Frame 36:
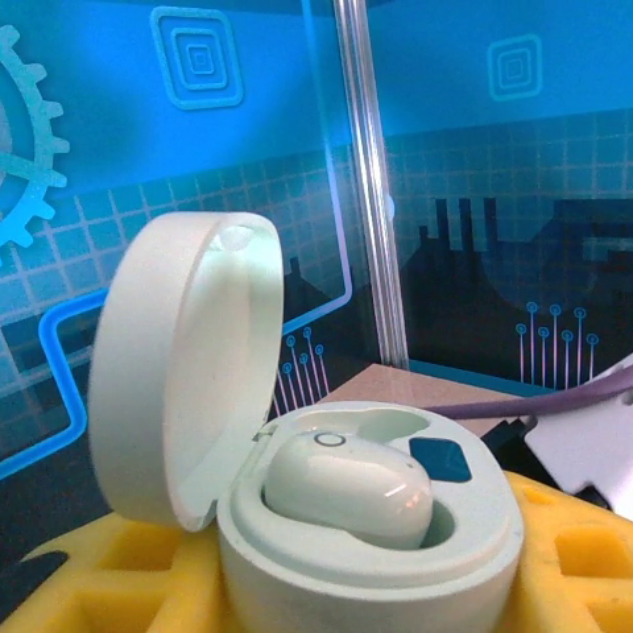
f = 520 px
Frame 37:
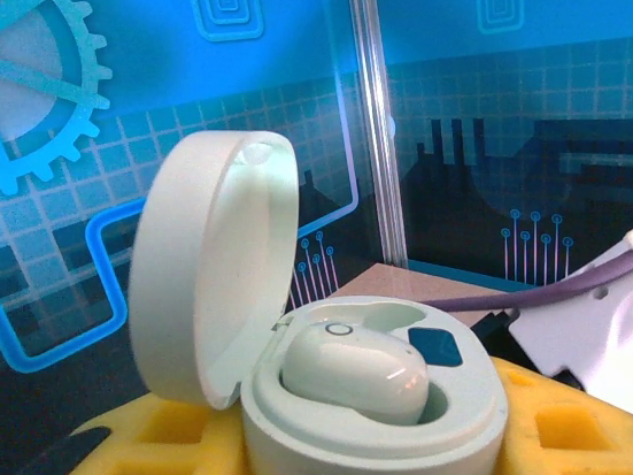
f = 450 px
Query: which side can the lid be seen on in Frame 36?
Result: Left.
